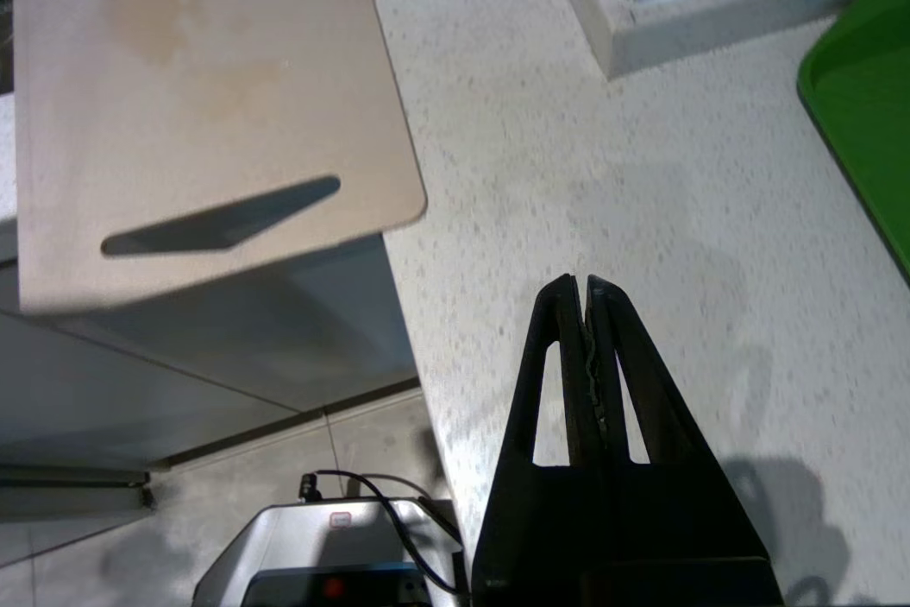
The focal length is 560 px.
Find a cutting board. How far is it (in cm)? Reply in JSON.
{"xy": [215, 145], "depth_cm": 37.2}
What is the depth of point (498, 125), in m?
0.375
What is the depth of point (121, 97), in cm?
38.9
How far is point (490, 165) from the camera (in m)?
0.364
